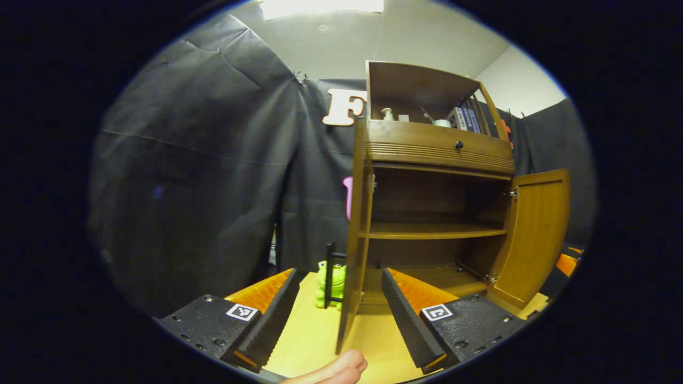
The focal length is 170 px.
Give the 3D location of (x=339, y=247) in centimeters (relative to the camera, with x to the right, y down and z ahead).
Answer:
(-0.8, 29.8, 81.9)

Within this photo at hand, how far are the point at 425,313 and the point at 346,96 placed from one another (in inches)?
41.47

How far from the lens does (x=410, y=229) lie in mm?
493

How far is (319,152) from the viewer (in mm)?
834

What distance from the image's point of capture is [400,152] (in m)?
0.413

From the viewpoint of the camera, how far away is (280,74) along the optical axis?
0.633 m

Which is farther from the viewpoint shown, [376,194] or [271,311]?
[376,194]

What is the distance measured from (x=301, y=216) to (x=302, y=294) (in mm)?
421

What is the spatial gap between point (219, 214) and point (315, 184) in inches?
19.37

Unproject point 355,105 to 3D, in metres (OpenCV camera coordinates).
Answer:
(0.083, -0.558, 0.823)

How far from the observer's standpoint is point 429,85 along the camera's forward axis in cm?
56.3

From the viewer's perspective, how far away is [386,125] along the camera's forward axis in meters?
0.432

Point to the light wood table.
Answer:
(314,341)

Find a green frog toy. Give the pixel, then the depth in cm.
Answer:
[339, 281], 50.0 cm

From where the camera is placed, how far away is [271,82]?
576mm

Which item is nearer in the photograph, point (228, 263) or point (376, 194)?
point (228, 263)

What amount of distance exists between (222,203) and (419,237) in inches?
22.04

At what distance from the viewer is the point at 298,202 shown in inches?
31.36

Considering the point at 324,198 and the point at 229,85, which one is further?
the point at 324,198
